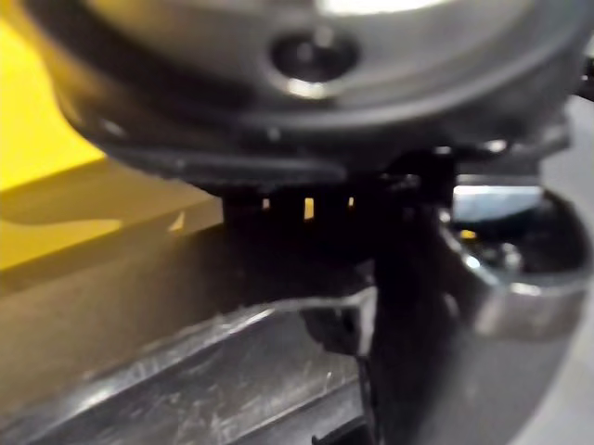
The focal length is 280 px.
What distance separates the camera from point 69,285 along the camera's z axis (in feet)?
0.207

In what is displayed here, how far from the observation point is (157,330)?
55 millimetres

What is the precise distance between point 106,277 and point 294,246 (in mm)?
44

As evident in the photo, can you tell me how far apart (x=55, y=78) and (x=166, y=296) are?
0.191ft

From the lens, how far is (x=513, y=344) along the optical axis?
4.1 cm

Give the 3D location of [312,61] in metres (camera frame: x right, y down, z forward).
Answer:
(0.000, -0.036, 0.057)

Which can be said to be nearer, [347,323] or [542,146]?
[347,323]

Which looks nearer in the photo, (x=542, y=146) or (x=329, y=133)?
(x=329, y=133)

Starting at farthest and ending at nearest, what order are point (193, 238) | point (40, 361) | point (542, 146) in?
point (542, 146) > point (193, 238) > point (40, 361)

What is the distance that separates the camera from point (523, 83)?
0.071 meters

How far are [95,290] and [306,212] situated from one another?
2.11 inches

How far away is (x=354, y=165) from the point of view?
0.173 ft

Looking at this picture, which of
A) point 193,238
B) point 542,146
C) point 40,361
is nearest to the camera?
point 40,361

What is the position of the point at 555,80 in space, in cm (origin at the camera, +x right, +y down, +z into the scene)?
(6.3, -4.1, 7.1)

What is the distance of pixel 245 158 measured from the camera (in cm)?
6.4

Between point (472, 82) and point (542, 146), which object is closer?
point (472, 82)

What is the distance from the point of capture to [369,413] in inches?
2.44

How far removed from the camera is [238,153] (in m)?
0.063

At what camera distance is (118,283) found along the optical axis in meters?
0.063

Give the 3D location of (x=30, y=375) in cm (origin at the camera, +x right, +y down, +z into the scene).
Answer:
(-5.2, 2.5, 5.0)

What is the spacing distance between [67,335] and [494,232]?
0.083 m

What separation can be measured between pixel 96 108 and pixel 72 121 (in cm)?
1.6

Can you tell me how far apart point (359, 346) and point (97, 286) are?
6.1 centimetres
